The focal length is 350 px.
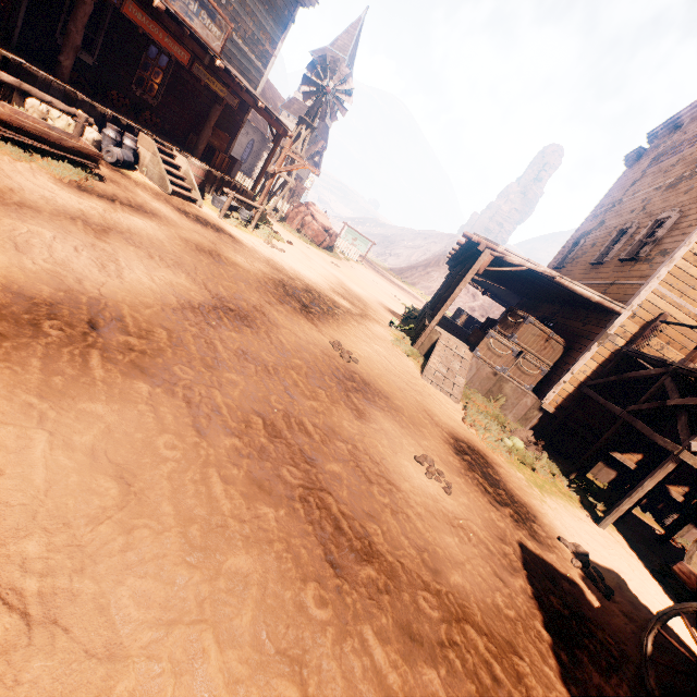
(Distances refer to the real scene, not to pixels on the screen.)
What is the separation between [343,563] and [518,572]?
2336mm

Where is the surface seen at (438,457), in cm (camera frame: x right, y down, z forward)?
(127, 154, 492)

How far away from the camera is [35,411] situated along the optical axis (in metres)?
2.09

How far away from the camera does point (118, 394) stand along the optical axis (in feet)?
8.43

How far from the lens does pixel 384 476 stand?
146 inches

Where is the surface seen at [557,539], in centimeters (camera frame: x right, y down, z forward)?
(294, 269, 491)

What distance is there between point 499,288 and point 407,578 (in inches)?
797

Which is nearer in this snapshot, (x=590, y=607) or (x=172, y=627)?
(x=172, y=627)

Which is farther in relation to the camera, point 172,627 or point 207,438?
point 207,438

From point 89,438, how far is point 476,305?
53192 mm

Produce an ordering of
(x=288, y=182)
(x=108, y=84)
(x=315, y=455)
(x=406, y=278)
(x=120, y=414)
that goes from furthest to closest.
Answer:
(x=406, y=278) > (x=288, y=182) > (x=108, y=84) > (x=315, y=455) > (x=120, y=414)

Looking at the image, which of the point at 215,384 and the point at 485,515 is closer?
the point at 215,384

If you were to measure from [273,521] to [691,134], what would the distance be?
18642 mm

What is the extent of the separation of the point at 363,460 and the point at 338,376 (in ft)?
6.07

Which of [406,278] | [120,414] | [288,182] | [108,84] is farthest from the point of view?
[406,278]

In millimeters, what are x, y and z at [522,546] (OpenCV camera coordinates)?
(2085, 2373, 4184)

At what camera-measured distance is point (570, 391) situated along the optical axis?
9758 mm

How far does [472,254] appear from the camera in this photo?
1091 cm

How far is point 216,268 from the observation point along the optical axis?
647 centimetres

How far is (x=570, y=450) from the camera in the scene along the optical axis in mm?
10148

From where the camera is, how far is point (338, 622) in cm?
207

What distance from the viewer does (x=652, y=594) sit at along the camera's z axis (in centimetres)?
523

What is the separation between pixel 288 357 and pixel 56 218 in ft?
11.2
